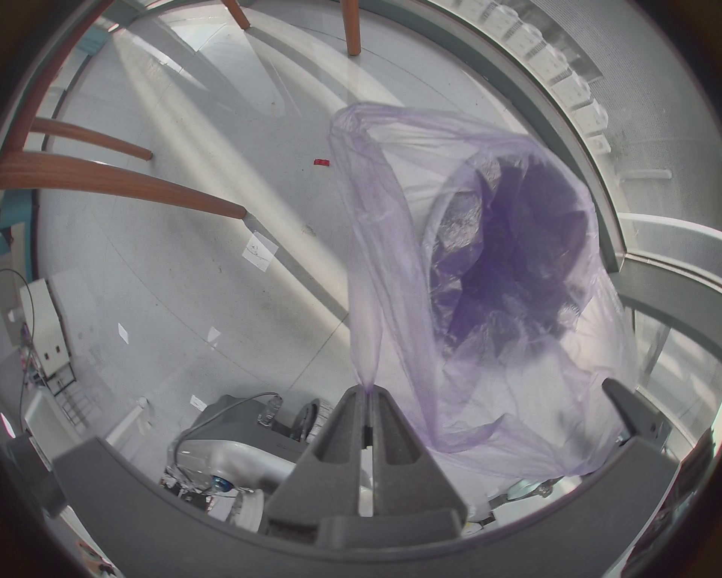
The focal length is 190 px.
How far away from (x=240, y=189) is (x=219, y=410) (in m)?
0.49

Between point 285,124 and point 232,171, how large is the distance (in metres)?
0.14

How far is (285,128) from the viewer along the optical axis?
296mm

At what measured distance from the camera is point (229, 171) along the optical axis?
313mm

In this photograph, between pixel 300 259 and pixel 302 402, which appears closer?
pixel 300 259

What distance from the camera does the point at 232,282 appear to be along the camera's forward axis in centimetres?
37.9

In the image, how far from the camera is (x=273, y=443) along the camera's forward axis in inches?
10.78

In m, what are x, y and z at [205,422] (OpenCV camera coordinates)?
(-0.339, 0.293, 0.303)

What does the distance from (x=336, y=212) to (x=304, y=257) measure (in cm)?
10.4

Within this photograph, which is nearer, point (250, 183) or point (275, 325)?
point (250, 183)

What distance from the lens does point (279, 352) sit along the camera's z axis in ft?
1.40

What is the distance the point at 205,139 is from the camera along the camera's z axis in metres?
0.29

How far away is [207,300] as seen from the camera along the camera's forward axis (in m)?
0.39

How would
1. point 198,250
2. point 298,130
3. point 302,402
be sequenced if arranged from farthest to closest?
point 302,402
point 198,250
point 298,130

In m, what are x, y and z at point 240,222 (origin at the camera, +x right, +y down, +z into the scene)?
(-0.241, -0.134, 0.344)

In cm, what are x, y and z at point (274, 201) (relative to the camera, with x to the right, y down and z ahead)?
(-16.4, -16.7, 33.6)

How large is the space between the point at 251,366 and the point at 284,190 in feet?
1.38

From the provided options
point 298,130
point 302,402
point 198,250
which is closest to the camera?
point 298,130

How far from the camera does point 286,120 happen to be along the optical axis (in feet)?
0.95

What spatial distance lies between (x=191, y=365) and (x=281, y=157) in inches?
24.15

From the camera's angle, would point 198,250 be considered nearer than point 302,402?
Yes

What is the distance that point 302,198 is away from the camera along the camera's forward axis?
33.6cm

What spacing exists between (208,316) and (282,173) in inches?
14.64
